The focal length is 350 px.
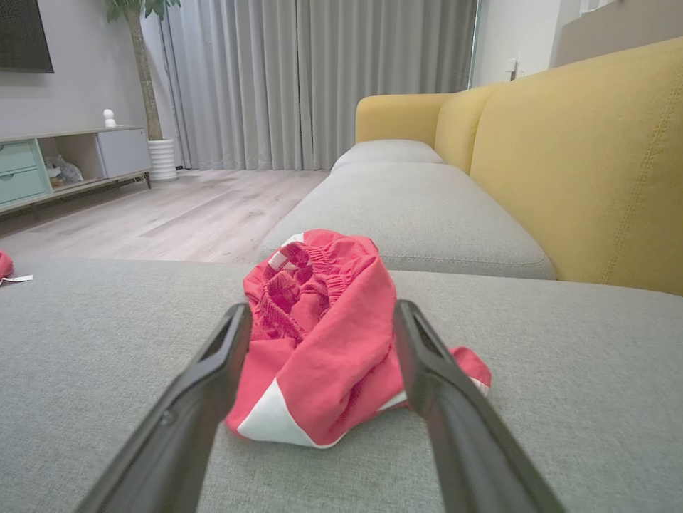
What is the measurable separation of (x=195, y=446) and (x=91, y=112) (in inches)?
137.16

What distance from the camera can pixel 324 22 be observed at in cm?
333.3

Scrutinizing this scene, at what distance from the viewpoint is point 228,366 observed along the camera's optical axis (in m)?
0.08

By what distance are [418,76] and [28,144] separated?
3079mm

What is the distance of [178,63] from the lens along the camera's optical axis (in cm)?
357.9

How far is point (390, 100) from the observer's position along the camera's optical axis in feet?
9.12

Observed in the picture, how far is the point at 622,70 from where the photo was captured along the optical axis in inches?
23.24

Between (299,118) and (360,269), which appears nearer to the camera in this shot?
(360,269)

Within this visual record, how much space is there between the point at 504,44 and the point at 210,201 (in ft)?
7.11

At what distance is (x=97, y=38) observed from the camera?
107.68 inches

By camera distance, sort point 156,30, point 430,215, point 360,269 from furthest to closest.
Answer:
point 156,30 → point 430,215 → point 360,269

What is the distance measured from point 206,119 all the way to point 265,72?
0.79 m

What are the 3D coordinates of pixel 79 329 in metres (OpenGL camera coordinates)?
(-0.257, -0.071, -0.319)

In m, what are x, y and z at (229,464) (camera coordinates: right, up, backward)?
(-0.067, -0.125, -0.196)

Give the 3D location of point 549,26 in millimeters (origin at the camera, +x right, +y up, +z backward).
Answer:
(902, 996, -1620)

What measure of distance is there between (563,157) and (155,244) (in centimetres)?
165.7

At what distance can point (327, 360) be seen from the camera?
0.20 meters

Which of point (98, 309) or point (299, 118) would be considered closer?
point (98, 309)

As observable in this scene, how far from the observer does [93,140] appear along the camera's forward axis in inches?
93.58

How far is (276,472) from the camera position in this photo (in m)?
0.19

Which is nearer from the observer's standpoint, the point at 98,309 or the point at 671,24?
the point at 98,309

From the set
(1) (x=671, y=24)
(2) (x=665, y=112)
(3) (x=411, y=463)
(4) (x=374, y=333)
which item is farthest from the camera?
(1) (x=671, y=24)

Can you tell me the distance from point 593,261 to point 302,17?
11.775 feet
